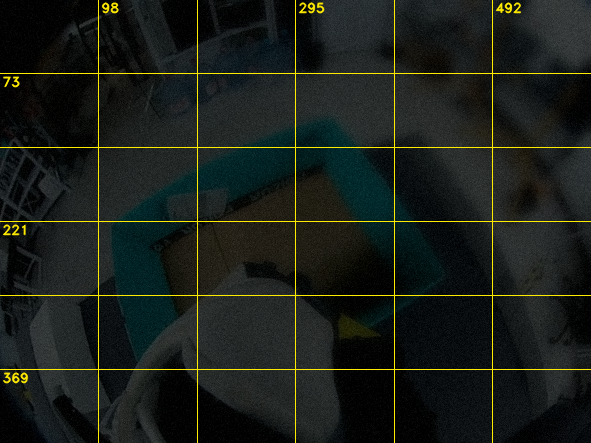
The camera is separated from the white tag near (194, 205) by 35.1cm.
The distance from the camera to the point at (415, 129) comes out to 149.5cm.
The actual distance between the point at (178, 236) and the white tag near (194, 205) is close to 10.3cm.
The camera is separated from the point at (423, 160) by 45.1cm.
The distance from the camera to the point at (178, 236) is 40.6cm.
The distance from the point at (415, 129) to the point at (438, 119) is 35.1cm.
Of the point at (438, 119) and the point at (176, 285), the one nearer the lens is the point at (176, 285).
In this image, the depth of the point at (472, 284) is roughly 32.6cm.
